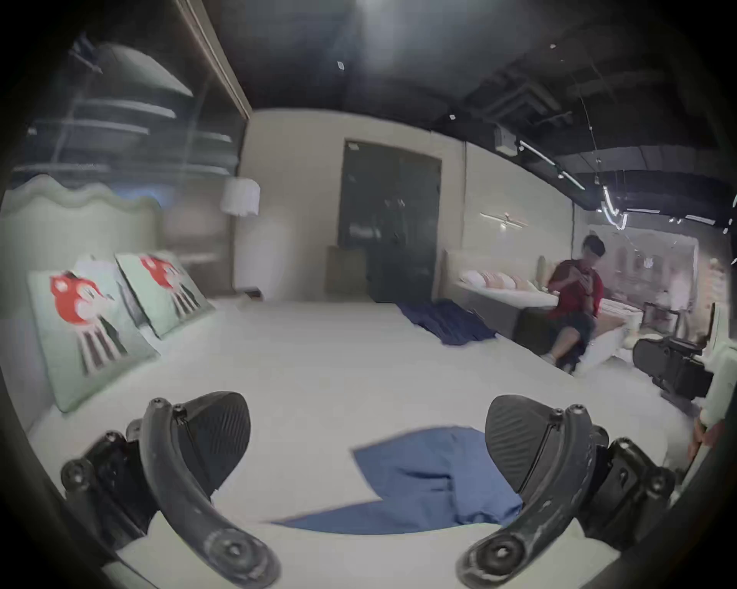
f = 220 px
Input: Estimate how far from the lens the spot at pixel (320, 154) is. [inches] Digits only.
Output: 95.2
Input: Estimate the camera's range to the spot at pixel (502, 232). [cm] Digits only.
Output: 319.9
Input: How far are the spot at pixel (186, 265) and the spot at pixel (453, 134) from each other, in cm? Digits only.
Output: 391.2
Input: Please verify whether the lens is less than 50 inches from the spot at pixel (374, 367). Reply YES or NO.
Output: YES.
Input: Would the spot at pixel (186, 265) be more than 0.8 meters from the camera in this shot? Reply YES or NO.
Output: YES.
